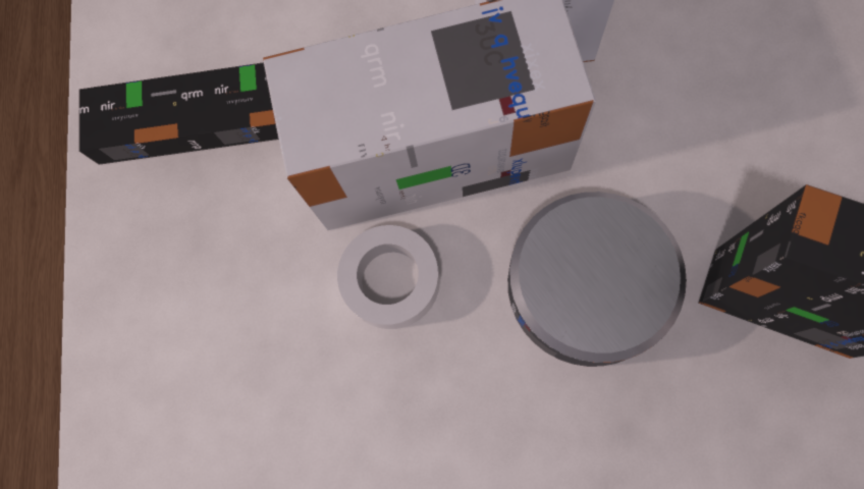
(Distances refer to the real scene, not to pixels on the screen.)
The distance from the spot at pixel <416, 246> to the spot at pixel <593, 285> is 0.092 metres.
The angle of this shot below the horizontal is 76 deg.
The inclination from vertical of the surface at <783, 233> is 0 deg.
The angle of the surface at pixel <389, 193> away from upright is 0 deg.
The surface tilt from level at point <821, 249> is 0 deg.
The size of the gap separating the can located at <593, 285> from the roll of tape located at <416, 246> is 0.036 metres.
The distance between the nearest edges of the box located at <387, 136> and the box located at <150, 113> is 0.012 metres.
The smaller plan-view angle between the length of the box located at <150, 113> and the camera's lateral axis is 7 deg.
